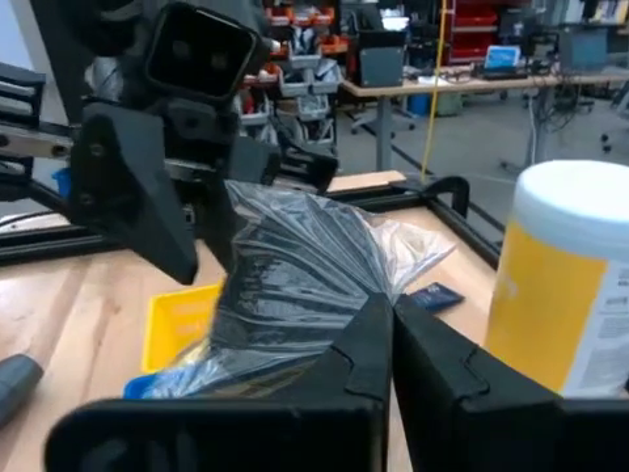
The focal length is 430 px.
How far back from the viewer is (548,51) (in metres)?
2.835

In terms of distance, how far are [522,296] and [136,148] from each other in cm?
26.0

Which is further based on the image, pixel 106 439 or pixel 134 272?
pixel 134 272

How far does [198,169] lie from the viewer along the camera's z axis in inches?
8.75

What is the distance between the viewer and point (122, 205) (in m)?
0.189

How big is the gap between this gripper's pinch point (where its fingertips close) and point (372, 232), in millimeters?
34

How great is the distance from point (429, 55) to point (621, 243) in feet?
11.143

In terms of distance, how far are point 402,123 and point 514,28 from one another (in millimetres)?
2123

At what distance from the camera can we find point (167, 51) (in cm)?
20.6

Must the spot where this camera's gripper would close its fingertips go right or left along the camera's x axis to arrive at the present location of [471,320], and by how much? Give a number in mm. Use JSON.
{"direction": "right", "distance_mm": 163}

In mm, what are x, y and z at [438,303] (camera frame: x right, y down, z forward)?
(145, 79, 485)

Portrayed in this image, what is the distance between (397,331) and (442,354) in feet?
0.054

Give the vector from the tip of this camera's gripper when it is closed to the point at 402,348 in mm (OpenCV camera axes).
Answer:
(-1, 3, -24)

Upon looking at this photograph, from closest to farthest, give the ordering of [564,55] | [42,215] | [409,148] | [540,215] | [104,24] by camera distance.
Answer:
1. [104,24]
2. [540,215]
3. [42,215]
4. [564,55]
5. [409,148]

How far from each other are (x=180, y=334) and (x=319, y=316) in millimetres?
367

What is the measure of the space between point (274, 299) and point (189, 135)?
11.7 cm

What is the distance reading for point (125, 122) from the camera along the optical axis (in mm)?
179

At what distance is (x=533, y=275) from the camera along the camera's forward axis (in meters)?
0.277

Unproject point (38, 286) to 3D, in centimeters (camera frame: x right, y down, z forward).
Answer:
(-36.1, 6.7, 57.9)

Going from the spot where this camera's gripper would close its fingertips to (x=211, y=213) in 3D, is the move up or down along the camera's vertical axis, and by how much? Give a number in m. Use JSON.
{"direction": "up", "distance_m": 0.031}

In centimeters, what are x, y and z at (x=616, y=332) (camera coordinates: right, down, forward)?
(19.9, 6.4, 26.3)

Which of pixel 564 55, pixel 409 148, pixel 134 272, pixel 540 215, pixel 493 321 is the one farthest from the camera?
pixel 409 148

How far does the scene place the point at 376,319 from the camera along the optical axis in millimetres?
87

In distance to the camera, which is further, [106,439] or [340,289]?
[340,289]

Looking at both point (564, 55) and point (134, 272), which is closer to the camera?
point (134, 272)

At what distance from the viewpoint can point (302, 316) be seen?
0.135 metres

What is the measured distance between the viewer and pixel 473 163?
136.60 inches
